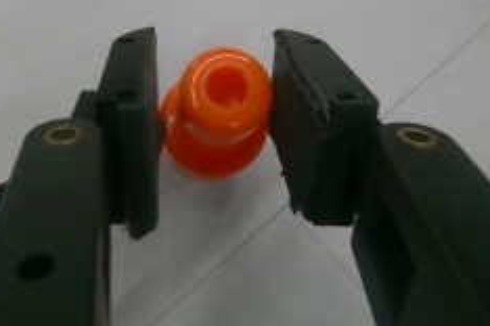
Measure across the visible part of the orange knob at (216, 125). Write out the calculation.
Actual size ≈ 3.0 cm
Edges: (216, 49), (216, 178)
Size in pixels = 178 - 49 = 129 px
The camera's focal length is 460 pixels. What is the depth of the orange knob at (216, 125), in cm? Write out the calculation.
Depth = focal length * actual size / size in pixels = 460 * 3.0 / 129 = 10.7 cm
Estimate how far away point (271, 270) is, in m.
0.12
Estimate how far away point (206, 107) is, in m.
0.10
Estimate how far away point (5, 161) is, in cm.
12.7
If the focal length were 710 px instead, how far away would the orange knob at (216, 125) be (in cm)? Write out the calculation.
Depth = focal length * actual size / size in pixels = 710 * 3.0 / 129 = 16.5 cm
